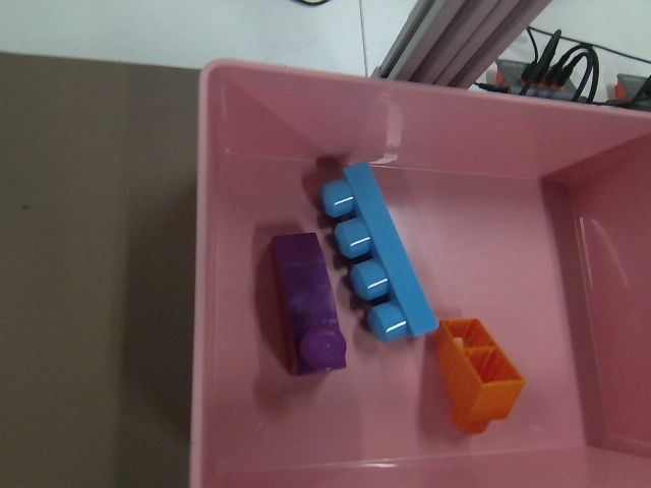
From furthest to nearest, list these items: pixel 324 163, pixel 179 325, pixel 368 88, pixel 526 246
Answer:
pixel 526 246 > pixel 324 163 > pixel 179 325 > pixel 368 88

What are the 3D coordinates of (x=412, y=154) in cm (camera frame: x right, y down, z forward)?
(6.6, -7.1, 36.1)

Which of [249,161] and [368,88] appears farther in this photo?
[249,161]

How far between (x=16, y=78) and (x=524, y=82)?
49.0cm

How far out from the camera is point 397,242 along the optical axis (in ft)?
1.067

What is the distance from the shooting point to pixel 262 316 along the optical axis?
324 mm

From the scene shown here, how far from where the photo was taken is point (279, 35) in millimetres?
511

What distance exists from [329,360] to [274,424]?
2.77 inches

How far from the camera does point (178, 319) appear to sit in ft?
1.020

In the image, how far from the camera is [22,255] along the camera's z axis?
0.981 feet

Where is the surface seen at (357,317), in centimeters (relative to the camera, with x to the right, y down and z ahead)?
(2.3, 5.1, 34.0)

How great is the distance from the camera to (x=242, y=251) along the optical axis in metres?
0.332

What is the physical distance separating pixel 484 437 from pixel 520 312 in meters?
0.099

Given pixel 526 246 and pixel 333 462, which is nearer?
pixel 333 462

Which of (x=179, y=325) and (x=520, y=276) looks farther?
(x=520, y=276)

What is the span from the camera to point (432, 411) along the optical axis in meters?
0.336

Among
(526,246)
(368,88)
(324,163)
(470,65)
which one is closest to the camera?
(368,88)

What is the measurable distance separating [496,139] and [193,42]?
12.71 inches

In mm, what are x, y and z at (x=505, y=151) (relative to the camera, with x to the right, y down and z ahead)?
(137, -73, 362)

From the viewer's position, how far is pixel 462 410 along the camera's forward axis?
317 millimetres

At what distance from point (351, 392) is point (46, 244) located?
8.79 inches

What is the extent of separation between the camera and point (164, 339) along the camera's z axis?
306mm

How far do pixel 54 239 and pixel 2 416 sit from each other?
0.109 m
